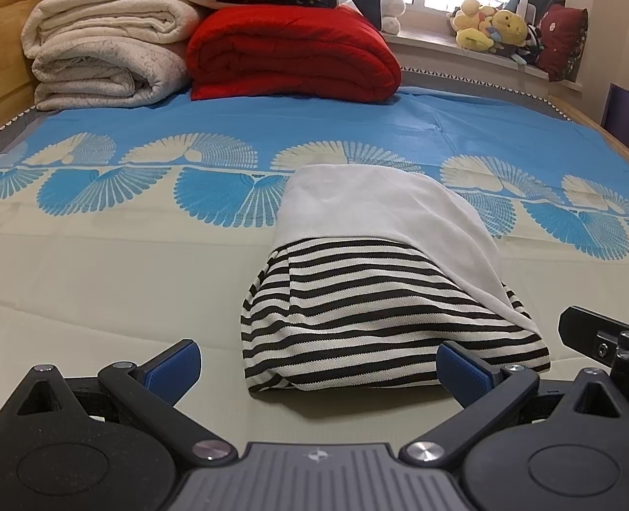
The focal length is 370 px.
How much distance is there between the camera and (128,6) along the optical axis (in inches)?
29.42

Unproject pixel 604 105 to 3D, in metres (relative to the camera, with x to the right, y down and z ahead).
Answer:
(1.253, -0.653, 1.112)

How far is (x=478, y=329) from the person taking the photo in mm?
292

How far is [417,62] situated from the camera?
126.7 centimetres

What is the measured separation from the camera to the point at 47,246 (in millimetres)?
425

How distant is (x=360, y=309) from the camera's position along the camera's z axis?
294 mm

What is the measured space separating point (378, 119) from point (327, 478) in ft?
2.882

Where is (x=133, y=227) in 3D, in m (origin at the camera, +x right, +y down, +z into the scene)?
(-0.255, -0.040, 0.469)

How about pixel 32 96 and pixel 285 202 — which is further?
pixel 32 96

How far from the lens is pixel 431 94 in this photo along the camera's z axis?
104.1 cm

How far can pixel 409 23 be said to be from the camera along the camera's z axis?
1.650m

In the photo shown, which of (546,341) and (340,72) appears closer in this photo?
(546,341)

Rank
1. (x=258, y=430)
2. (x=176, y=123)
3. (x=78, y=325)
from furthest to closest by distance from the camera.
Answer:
(x=176, y=123) → (x=78, y=325) → (x=258, y=430)

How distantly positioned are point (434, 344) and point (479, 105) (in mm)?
1017

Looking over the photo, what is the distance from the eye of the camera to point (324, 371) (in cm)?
26.4

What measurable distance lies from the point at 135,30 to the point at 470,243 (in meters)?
0.996

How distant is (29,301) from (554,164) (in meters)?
1.061
